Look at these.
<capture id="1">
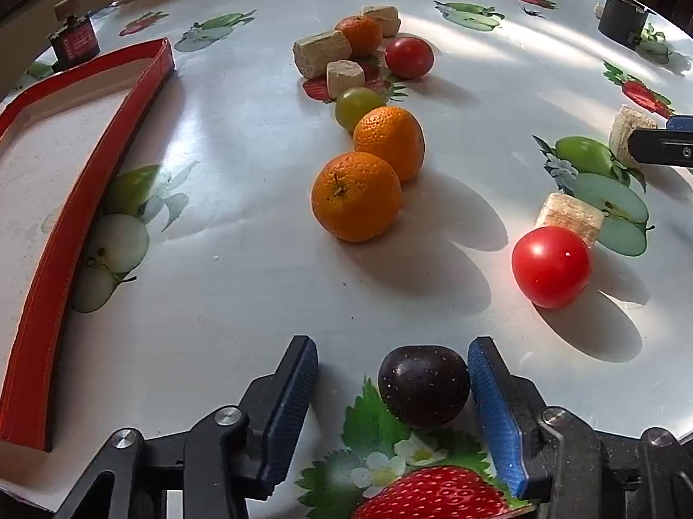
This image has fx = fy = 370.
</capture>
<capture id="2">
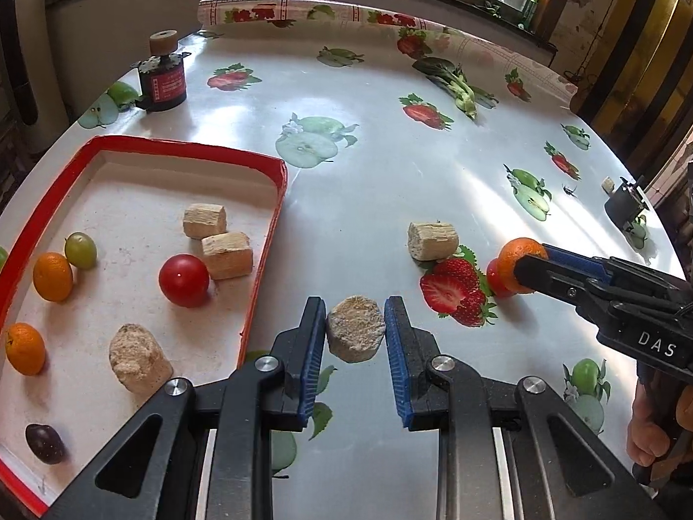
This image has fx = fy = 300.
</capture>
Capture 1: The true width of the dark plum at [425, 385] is 2.7 centimetres.
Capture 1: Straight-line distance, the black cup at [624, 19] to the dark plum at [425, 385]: 48.5 centimetres.
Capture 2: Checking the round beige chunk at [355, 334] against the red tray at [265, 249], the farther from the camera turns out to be the red tray.
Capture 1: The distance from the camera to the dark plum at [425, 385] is 10.0 centimetres.
